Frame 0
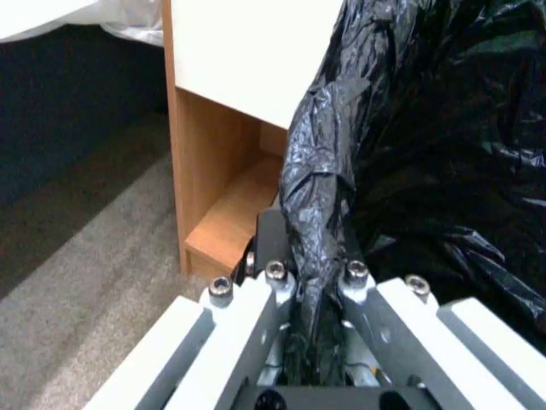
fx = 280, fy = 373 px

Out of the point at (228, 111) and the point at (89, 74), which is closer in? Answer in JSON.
{"estimate": "point at (89, 74)"}
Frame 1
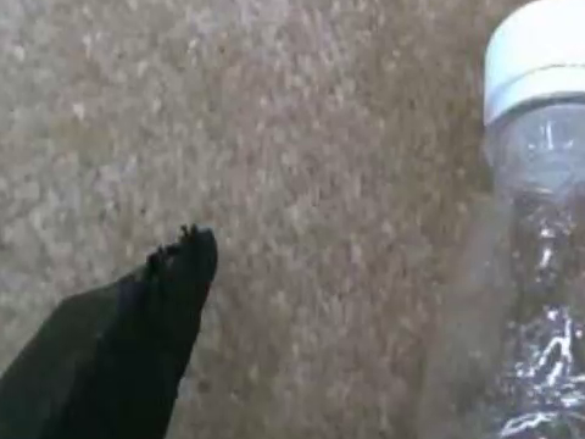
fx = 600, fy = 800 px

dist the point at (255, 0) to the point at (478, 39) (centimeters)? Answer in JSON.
{"estimate_cm": 5.6}
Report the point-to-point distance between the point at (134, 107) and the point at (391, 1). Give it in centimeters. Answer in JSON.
{"estimate_cm": 6.4}
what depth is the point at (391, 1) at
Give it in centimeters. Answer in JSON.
{"estimate_cm": 15.0}
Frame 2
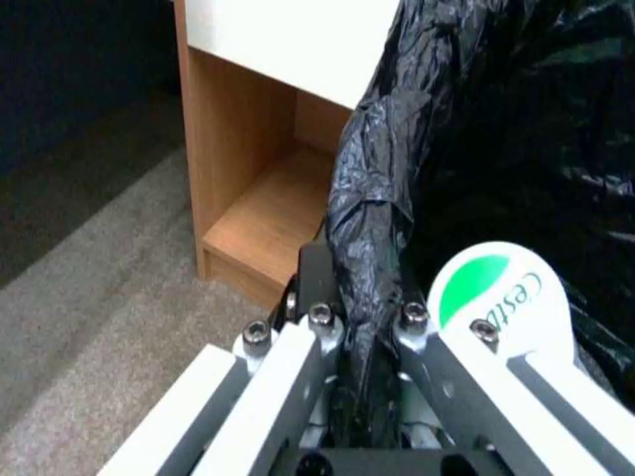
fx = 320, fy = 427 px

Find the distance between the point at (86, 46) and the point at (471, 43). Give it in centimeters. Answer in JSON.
{"estimate_cm": 42.2}
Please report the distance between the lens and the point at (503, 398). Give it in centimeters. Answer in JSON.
{"estimate_cm": 6.7}
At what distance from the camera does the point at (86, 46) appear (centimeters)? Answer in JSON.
{"estimate_cm": 36.6}
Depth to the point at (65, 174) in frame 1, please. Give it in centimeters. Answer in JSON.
{"estimate_cm": 13.5}
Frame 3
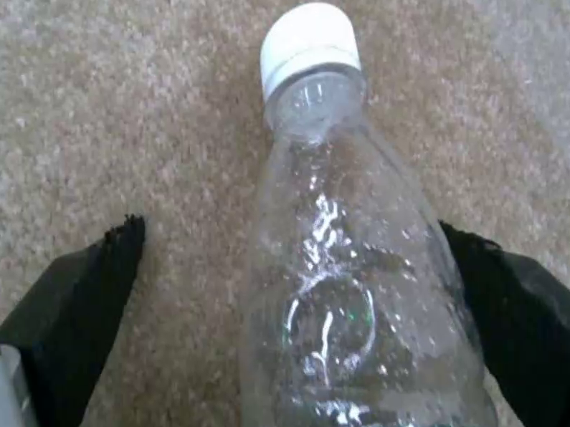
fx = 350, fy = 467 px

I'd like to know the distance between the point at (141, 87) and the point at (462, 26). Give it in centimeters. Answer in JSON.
{"estimate_cm": 15.5}
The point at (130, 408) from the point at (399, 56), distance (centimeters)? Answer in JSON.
{"estimate_cm": 15.2}
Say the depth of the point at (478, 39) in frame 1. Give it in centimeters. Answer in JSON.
{"estimate_cm": 14.9}
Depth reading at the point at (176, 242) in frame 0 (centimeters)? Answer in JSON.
{"estimate_cm": 58.1}
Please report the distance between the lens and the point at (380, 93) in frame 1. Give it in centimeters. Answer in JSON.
{"estimate_cm": 14.4}
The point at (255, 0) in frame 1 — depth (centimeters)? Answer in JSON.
{"estimate_cm": 14.7}
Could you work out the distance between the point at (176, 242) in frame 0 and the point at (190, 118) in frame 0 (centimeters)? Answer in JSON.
{"estimate_cm": 24.8}
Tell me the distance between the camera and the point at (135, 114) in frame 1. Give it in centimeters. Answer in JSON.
{"estimate_cm": 13.9}
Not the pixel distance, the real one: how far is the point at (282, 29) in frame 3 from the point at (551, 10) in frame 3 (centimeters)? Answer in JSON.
{"estimate_cm": 17.8}
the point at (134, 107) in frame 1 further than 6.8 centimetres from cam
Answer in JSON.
{"estimate": true}
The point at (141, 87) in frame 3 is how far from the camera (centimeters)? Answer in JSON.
{"estimate_cm": 12.5}
